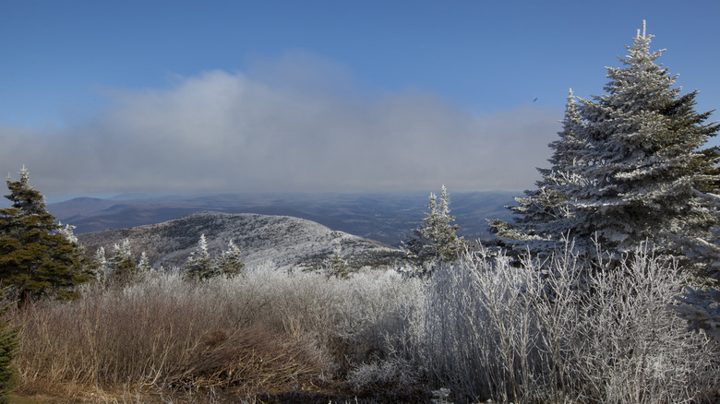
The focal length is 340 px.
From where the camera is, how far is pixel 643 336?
424 centimetres

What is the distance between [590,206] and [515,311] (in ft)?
11.6

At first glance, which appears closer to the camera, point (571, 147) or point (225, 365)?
point (225, 365)

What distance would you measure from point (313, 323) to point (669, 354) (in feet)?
28.3

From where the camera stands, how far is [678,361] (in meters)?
4.46

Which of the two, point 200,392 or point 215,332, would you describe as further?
point 215,332

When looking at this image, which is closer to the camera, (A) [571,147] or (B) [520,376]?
(B) [520,376]

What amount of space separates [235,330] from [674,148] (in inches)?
418

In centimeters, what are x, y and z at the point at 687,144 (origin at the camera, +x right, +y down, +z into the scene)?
(719, -127, 738)

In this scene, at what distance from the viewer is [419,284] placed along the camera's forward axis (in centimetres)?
1104

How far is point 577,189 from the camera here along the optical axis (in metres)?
8.38

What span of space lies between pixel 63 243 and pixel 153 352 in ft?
30.1

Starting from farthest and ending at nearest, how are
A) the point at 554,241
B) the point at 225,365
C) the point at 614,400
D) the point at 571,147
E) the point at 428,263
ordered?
the point at 428,263, the point at 571,147, the point at 554,241, the point at 225,365, the point at 614,400

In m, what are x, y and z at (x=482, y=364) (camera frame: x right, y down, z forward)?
(1.78, 2.38, 4.90)

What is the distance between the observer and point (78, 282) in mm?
11766

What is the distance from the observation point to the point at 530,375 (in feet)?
14.7

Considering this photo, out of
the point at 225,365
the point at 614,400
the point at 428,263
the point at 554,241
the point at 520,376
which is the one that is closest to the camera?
the point at 614,400

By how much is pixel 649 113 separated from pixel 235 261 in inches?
1112

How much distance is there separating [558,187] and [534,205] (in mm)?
5196

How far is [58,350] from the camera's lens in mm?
5801

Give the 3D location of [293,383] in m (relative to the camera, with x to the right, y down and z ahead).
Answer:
(-1.41, 3.82, 7.08)

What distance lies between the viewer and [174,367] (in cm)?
648

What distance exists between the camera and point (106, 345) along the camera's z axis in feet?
20.5
